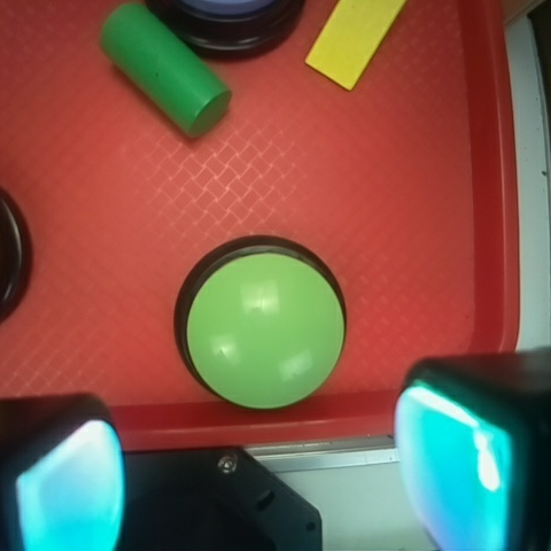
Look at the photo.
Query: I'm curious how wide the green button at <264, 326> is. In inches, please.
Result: ~3.1 inches.
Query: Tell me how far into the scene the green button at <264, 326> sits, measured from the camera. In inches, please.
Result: ~6.7 inches.
